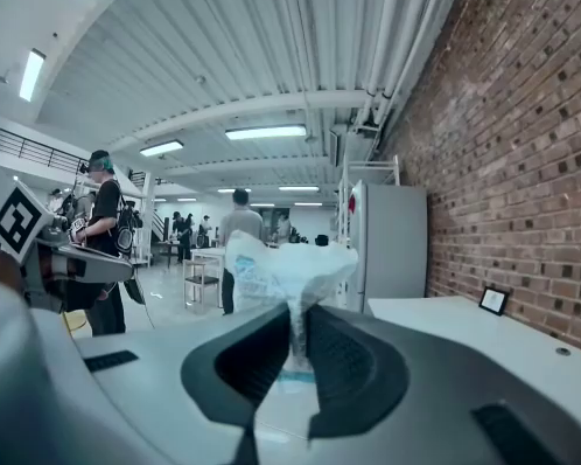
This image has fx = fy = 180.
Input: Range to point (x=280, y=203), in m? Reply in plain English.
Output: The depth at point (x=280, y=203) is 4.52 metres.
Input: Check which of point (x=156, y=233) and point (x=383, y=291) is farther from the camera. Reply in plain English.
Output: Between point (x=156, y=233) and point (x=383, y=291), the one lying at greater depth is point (x=156, y=233).
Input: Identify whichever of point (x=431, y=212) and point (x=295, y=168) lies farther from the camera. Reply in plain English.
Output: As for point (x=431, y=212) and point (x=295, y=168), the farther away is point (x=295, y=168).
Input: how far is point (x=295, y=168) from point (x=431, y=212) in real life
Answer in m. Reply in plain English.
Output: Taking depth into account, point (x=431, y=212) and point (x=295, y=168) are 3.35 metres apart.
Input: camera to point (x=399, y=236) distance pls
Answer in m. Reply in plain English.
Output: Measured from the camera, point (x=399, y=236) is 1.17 metres away.
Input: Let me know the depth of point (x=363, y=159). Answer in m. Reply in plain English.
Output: Looking through the camera, point (x=363, y=159) is about 3.00 metres away.
